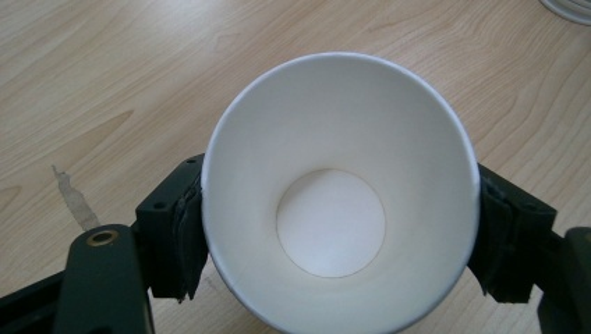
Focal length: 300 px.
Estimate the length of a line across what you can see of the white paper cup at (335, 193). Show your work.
Physical span: about 7.3 cm
Edge pixels: (204, 193), (478, 193)
Span in pixels = 478 - 204 = 274 px
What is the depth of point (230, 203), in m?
0.09
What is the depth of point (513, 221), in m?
0.07
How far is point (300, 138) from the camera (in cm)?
12.2
